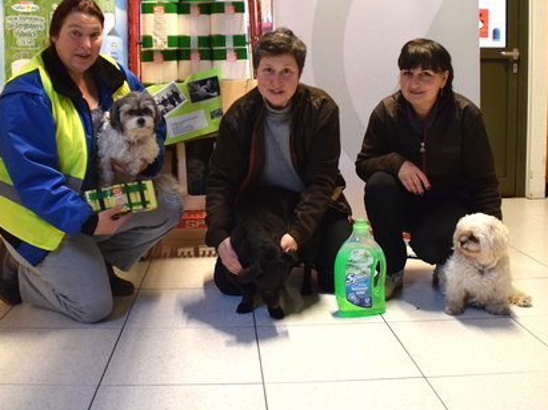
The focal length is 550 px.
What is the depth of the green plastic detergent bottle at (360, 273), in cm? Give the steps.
Opposite edges: (358, 218), (358, 317)
True size ≈ 34.8 cm
Size in the image = 317 - 218 = 99 px
Depth = focal length × true size / size in the image = 550 × 34.8 / 99 = 193.3 cm
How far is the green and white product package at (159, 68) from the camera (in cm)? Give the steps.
Opposite edges: (140, 66), (177, 66)
True size ≈ 20.3 cm
Size in the image = 177 - 140 = 37 px
Depth = focal length × true size / size in the image = 550 × 20.3 / 37 = 301.8 cm
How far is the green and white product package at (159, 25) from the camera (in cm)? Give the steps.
Opposite edges: (159, 2), (159, 49)
True size ≈ 25.3 cm
Size in the image = 49 - 2 = 47 px
Depth = focal length × true size / size in the image = 550 × 25.3 / 47 = 296.1 cm
